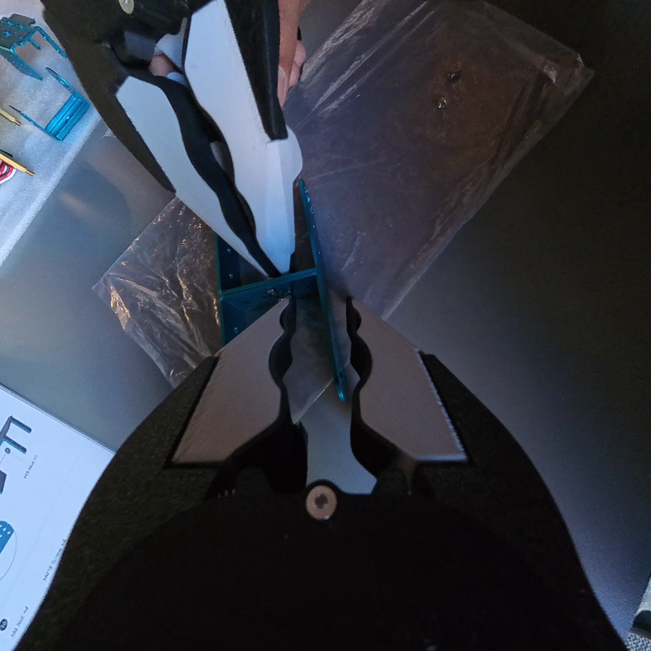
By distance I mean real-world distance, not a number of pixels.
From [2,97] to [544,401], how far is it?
516 millimetres

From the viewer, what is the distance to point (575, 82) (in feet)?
0.52

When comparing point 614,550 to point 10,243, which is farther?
point 10,243

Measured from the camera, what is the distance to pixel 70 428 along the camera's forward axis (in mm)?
174

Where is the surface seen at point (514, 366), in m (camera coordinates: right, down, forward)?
(0.093, 0.020, 0.134)

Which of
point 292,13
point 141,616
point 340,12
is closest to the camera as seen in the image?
point 141,616

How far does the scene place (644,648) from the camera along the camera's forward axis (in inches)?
4.11

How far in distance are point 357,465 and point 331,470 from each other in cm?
1.4

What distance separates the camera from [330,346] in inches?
5.30

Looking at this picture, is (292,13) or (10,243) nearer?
(292,13)

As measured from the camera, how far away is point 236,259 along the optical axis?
17.0 cm

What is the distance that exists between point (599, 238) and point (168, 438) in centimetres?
20.4

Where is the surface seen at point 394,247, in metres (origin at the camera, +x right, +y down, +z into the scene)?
(0.040, -0.046, 0.159)

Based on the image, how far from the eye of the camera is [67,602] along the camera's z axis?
43mm

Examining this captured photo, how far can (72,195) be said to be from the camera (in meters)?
0.23

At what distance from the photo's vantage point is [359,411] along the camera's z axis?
7.4cm

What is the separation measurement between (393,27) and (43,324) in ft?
1.08
